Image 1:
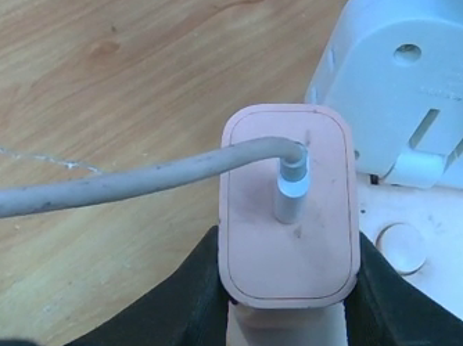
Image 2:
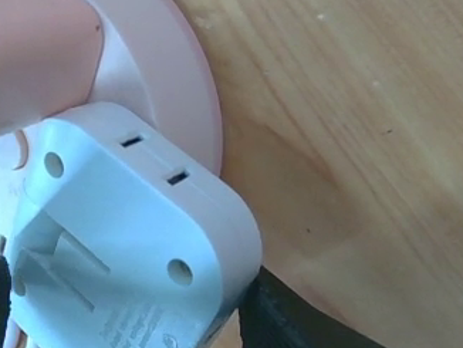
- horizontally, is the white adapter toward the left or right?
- left
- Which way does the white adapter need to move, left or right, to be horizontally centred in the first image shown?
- left
